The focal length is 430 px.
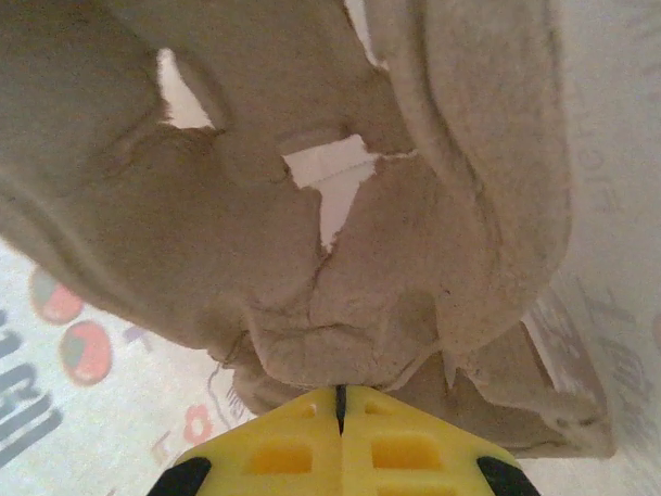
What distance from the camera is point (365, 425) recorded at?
72 mm

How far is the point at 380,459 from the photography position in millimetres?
69

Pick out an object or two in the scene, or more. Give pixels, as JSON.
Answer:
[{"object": "brown pulp tray", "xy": [310, 207]}]

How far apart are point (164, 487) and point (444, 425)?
4.4cm

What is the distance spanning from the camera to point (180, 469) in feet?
0.20

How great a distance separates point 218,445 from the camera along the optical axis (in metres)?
0.07

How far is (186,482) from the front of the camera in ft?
0.19

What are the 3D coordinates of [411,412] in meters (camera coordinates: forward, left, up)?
(0.076, -0.015, -0.030)

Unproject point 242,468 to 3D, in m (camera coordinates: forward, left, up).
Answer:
(0.063, 0.013, -0.033)

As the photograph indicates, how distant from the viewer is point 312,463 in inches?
2.44

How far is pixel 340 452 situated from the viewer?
64mm

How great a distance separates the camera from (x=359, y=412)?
77mm

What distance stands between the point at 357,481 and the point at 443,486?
1.1 centimetres
